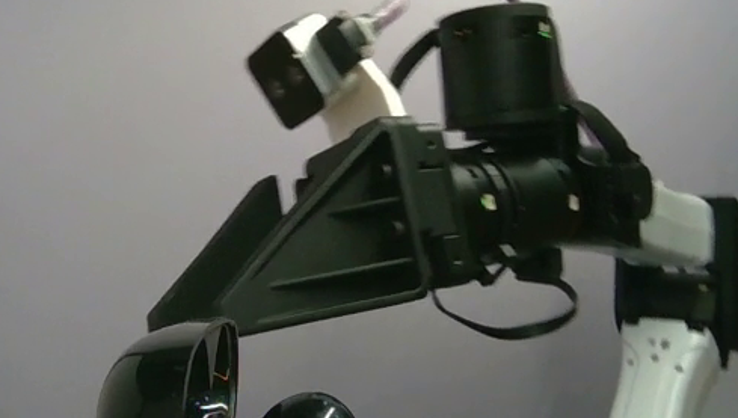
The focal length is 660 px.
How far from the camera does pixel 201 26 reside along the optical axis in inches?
30.02

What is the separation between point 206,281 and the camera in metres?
0.262

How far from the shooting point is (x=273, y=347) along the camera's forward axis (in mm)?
793

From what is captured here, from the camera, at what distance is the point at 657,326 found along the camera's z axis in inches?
21.45

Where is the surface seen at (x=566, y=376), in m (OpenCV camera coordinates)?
(0.212, 0.182, 0.755)

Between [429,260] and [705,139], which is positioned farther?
[705,139]

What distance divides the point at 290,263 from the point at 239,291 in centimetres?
2.0

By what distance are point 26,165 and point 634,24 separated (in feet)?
2.429

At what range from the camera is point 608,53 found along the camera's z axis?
2.333ft

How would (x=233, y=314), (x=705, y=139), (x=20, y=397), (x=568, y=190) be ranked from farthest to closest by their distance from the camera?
(x=20, y=397), (x=705, y=139), (x=568, y=190), (x=233, y=314)

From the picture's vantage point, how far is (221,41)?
29.97 inches

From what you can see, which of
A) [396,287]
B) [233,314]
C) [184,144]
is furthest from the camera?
[184,144]

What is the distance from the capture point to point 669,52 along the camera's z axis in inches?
27.71

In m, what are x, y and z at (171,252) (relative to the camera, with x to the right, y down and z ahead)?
(-0.246, 0.054, 0.795)

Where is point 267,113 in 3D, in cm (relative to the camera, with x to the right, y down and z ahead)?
(-12.1, -11.2, 76.4)

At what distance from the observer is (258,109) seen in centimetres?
76.5

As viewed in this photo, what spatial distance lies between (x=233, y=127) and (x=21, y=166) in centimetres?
29.4

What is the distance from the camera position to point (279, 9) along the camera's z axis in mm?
749

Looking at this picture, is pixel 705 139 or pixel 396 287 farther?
pixel 705 139

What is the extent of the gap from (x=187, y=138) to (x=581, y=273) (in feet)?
1.561

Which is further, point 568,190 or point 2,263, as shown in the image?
point 2,263

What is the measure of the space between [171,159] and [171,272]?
5.52 inches

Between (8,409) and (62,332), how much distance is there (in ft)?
0.453
